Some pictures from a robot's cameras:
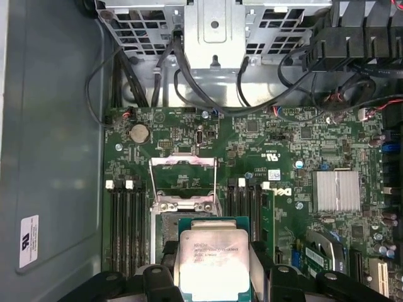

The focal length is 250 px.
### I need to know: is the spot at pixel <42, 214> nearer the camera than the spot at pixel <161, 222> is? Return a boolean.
true

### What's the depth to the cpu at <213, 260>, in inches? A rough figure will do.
6

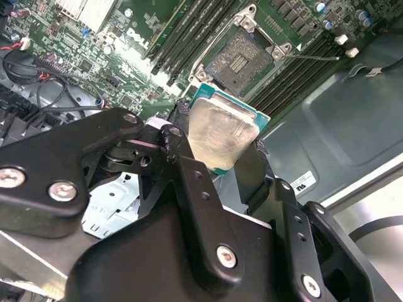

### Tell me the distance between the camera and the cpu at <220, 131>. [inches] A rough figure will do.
6

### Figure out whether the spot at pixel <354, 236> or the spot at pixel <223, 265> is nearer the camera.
spot at pixel <223, 265>

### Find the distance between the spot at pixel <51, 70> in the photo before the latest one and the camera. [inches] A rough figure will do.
7

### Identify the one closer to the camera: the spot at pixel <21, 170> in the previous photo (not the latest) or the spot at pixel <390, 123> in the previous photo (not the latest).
spot at pixel <21, 170> in the previous photo (not the latest)

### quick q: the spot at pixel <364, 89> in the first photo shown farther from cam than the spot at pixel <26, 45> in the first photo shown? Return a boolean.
true

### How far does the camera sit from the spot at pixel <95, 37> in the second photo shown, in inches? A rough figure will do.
10

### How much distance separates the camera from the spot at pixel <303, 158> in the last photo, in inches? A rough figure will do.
10

